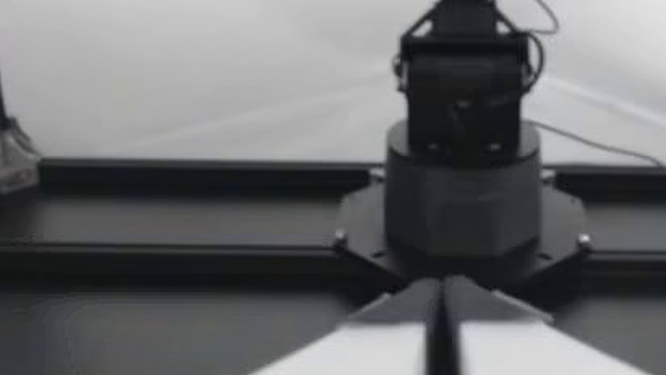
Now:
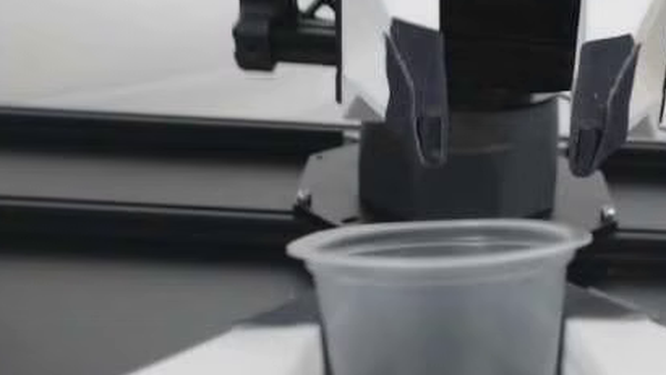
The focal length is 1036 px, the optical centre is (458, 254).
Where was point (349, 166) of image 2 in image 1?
[376, 205]
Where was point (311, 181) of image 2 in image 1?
[346, 220]
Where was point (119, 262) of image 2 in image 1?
[200, 295]
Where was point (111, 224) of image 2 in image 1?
[191, 264]
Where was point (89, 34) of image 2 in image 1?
[152, 90]
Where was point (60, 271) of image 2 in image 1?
[157, 306]
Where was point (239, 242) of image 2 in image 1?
[292, 274]
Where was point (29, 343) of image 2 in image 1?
[144, 367]
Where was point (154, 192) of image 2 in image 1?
[220, 231]
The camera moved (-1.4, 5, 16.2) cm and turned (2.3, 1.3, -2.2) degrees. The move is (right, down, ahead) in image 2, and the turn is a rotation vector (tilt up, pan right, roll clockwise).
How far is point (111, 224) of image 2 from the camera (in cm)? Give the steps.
In image 1: (191, 264)
Lens distortion: small
With the camera's turn undone = (191, 264) rotated by (-2.3, -1.3, 2.2) degrees = (165, 295)
Parallax in y = 295 - 224 = 71 px
Pixels from centre = 295 - 254 = 41 px
Depth = (focal length * move down - pixels from centre * move ahead) / parallax = (1036 * 5 - 41 * 16.2) / 71 = (5180 - 664.2) / 71 = 4515.8 / 71 = 63.6 cm
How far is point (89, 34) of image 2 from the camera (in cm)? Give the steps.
In image 1: (152, 90)
Lens distortion: small
With the camera's turn undone = (152, 90) rotated by (-2.3, -1.3, 2.2) degrees = (134, 119)
Parallax in y = 119 - 34 = 85 px
Pixels from centre = 119 - 254 = -135 px
Depth = (focal length * move down - pixels from centre * move ahead) / parallax = (1036 * 5 - (-135) * 16.2) / 85 = (5180 - (-2187)) / 85 = 7367 / 85 = 86.7 cm
